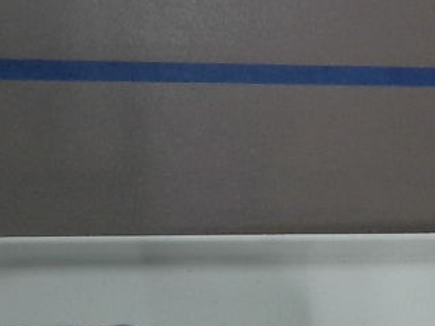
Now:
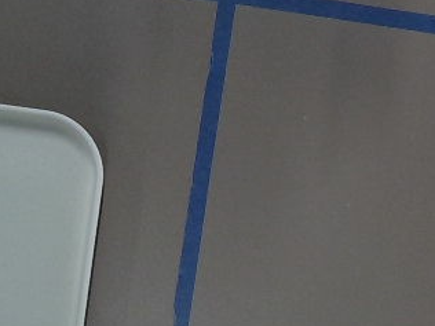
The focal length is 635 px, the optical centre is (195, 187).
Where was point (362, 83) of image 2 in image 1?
out of view
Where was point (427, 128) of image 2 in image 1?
out of view
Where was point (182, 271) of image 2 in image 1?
out of view
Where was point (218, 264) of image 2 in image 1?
out of view
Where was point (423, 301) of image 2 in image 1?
out of view
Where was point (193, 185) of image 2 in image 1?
out of view
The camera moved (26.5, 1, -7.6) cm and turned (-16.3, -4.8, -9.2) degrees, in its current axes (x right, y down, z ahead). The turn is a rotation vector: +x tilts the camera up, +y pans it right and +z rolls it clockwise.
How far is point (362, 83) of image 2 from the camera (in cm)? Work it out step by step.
Same point in image 1: out of view, so can't triangulate
Depth by eye ≈ 36.2 cm
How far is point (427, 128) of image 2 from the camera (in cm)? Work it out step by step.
Same point in image 1: out of view, so can't triangulate
Depth by eye ≈ 36.5 cm
